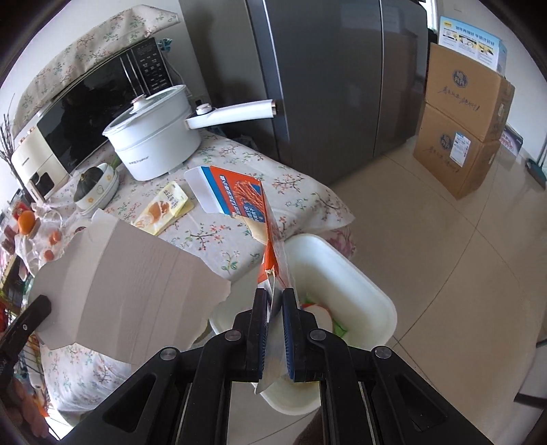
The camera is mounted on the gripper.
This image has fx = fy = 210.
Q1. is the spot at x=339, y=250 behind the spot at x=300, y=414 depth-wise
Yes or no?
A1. yes

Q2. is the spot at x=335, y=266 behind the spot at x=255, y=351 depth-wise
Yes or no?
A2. yes

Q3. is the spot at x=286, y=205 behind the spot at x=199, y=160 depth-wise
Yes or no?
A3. no

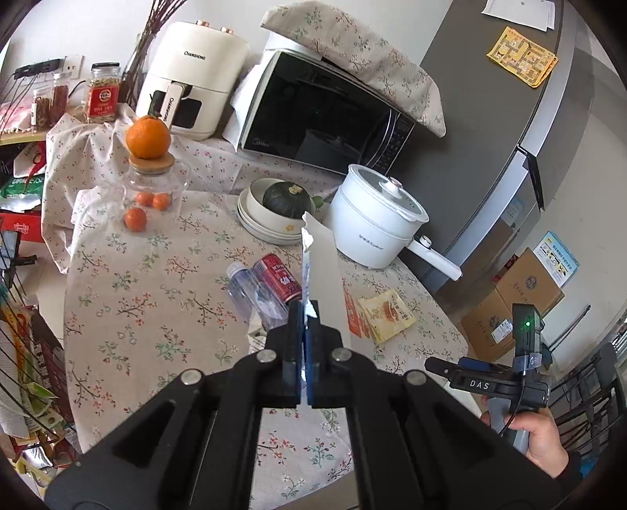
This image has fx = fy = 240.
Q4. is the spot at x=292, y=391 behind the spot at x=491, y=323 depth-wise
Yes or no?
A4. no

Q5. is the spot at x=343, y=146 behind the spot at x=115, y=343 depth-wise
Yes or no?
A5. yes

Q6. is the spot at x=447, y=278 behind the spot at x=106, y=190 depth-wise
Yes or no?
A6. yes

